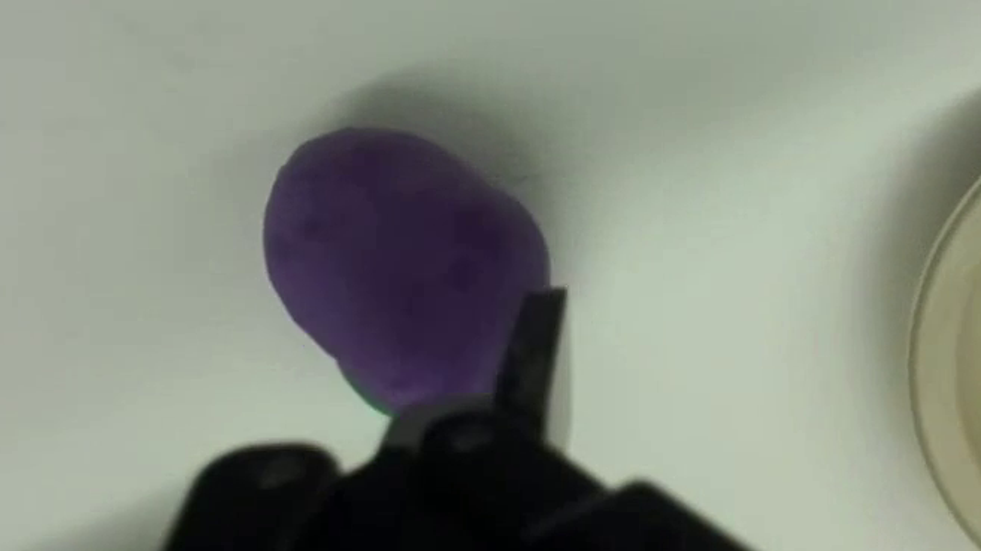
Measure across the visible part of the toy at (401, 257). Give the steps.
Real size ≈ 6.2 cm
Opposite edges: (331, 355), (469, 164)
Apparent size = √((469 − 331)² + (355 − 164)²) = 236 px
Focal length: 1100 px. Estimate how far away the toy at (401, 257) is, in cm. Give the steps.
Distance from the camera = focal length × real size ÷ apparent size = 1100 × 6.2 ÷ 236 = 28.9 cm
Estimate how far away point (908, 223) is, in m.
0.332
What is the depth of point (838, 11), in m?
0.322
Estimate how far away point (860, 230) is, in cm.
33.3
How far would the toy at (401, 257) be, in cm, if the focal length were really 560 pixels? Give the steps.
Distance from the camera = focal length × real size ÷ apparent size = 560 × 6.2 ÷ 236 = 14.7 cm
